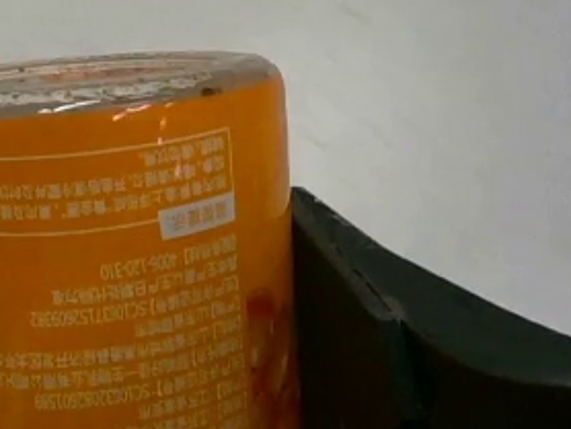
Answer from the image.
How far is the point at <323, 87> away from the point at <395, 134>? Report lengths in centimeters. Answer: 4.7cm
Which lies at a shorter distance from the camera: the point at <159, 210> or the point at <344, 19>? Answer: The point at <159, 210>
What's the camera depth reading for the point at <42, 9>? Report lengths in centimeters. Answer: 46.5cm
Measure how far the point at <344, 19> and the point at <294, 66> are from each other. Report lengths in centimeters. Answer: 4.0cm
Kindly provide the distance between the point at <42, 9> and the point at <446, 224>. Report lengths in centimeters. Answer: 26.4cm
